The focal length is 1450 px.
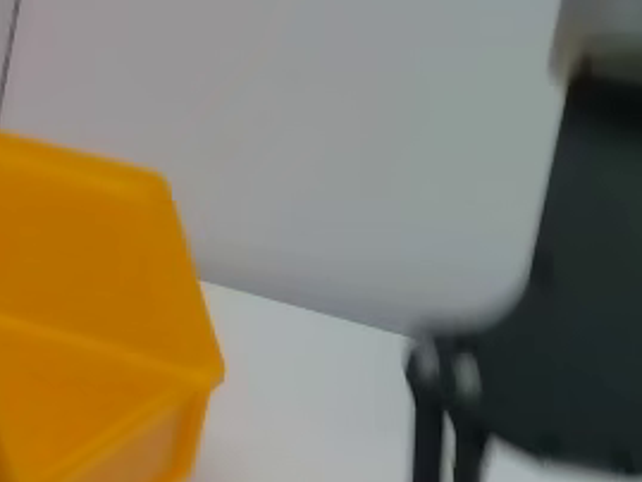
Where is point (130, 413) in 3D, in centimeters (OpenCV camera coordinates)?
(-5.6, 5.1, 44.2)

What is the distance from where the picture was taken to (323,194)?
2.719ft

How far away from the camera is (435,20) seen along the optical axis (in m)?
0.80

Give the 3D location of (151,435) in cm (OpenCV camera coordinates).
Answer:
(-5.1, 5.9, 45.2)

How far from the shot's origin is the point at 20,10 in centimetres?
84.6

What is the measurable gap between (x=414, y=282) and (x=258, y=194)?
0.10m

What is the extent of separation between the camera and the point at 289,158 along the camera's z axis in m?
0.83

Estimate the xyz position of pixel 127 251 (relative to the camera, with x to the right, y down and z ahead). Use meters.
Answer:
(-0.063, 0.003, 0.489)

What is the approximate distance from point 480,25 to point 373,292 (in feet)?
0.54

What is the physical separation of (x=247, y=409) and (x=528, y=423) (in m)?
0.33

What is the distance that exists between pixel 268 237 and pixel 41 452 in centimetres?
35.8

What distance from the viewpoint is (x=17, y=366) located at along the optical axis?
49.6 centimetres

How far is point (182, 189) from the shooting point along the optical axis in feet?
2.77

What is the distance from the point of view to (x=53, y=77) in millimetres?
848

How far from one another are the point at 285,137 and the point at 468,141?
10.5 centimetres

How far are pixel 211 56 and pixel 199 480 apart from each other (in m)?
0.33

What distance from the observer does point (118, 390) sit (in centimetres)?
48.6

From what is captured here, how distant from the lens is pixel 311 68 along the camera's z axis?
0.82 m
